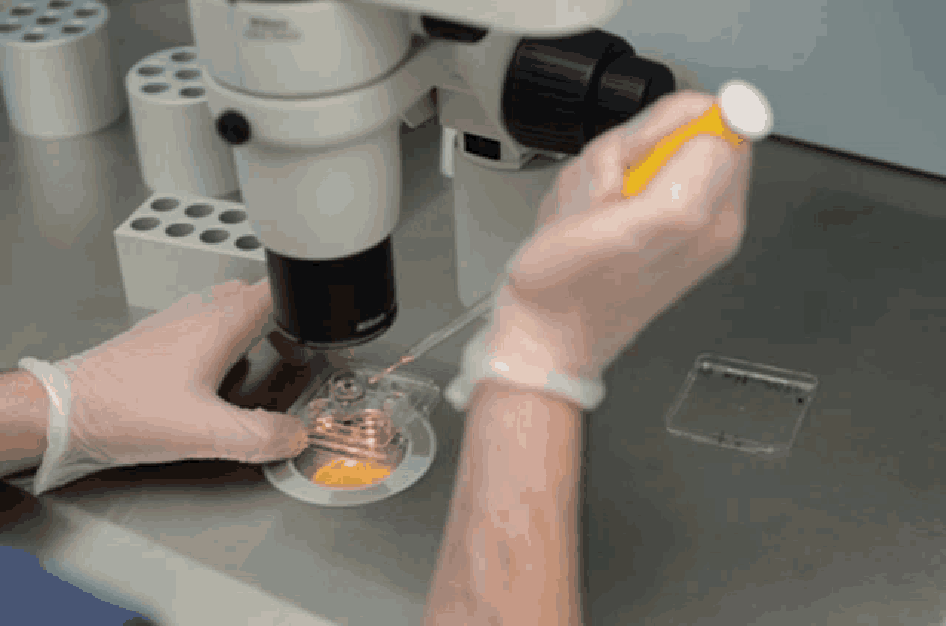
The white pipette cap sits 0.77 m from the camera.
The physical length of the glove cuff @ (518, 377) comes to roughly 0.07 m.
The actual length of the white pipette cap is close to 0.03 m.
The yellow pipette appears at a camera distance of 0.77 m.
From the image, the width of the yellow pipette is estimated at 0.02 m.
